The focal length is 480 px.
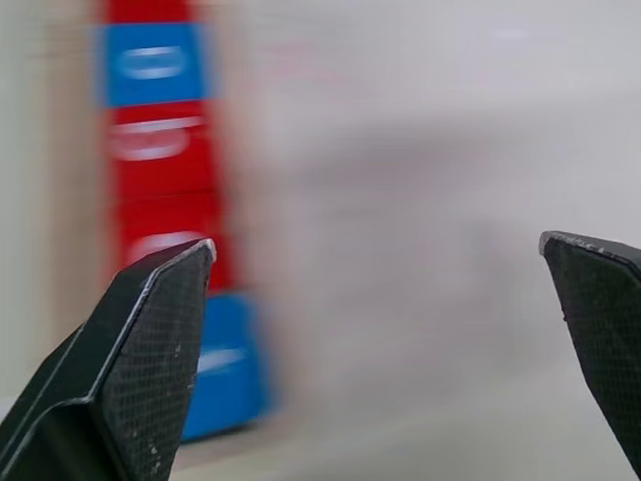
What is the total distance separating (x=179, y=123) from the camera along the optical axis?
0.142 metres

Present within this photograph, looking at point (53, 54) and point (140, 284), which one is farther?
point (53, 54)

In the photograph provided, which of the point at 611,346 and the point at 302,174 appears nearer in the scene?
the point at 611,346

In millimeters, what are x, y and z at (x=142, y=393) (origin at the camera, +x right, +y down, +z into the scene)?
(-25, 21, 67)

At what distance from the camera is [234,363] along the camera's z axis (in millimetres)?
123

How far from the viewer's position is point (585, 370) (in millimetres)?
87

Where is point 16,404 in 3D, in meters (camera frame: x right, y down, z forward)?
(-0.037, 0.020, 0.058)

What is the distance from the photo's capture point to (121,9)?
0.498ft

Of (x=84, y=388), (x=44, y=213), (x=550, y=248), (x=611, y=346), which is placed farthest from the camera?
(x=44, y=213)

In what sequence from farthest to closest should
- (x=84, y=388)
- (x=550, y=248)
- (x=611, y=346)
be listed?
1. (x=550, y=248)
2. (x=611, y=346)
3. (x=84, y=388)

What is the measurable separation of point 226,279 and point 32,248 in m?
0.054

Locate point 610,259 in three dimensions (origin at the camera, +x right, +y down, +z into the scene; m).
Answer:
(0.048, 0.003, 0.078)

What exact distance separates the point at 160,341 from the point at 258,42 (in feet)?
0.384

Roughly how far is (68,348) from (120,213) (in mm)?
75

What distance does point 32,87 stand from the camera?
144 millimetres

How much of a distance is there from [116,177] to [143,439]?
0.289 ft

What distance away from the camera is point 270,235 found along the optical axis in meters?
0.137

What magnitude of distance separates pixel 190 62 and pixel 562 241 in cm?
12.1

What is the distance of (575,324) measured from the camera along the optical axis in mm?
92

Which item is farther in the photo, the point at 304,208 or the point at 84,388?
the point at 304,208

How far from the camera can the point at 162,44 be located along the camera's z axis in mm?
150

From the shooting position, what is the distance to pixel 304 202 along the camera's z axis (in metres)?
0.143
